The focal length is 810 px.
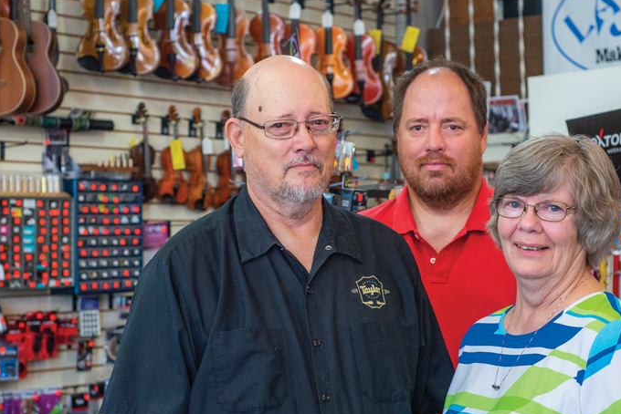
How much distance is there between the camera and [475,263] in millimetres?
2127

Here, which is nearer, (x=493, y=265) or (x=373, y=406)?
(x=373, y=406)

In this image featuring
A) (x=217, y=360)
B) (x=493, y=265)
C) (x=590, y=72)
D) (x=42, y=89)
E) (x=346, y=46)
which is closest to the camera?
(x=217, y=360)

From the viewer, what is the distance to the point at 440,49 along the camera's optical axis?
6.67m

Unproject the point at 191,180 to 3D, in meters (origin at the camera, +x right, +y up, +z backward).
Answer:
(-0.79, 0.18, -5.37)

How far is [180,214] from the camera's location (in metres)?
5.43

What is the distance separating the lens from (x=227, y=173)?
5.42 meters

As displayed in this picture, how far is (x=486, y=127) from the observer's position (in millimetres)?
2268

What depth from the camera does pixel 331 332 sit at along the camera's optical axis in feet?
5.21

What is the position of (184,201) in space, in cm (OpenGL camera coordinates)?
(-82, 3, -531)

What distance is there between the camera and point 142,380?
145cm

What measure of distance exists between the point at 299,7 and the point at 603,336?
175 inches

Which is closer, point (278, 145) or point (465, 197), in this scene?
point (278, 145)

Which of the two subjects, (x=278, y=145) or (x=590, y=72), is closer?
(x=278, y=145)

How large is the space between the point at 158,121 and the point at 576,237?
4.12 meters

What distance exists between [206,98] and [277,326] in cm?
423

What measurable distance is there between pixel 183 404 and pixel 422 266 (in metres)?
0.94

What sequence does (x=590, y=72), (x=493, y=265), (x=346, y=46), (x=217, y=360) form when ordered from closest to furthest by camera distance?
(x=217, y=360) → (x=493, y=265) → (x=590, y=72) → (x=346, y=46)

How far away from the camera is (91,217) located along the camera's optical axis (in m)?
4.68

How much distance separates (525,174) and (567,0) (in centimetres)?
492

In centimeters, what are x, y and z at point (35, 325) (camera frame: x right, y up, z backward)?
(-156, -67, -458)

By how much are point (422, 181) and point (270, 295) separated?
727mm

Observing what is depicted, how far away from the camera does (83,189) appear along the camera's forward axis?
466 centimetres
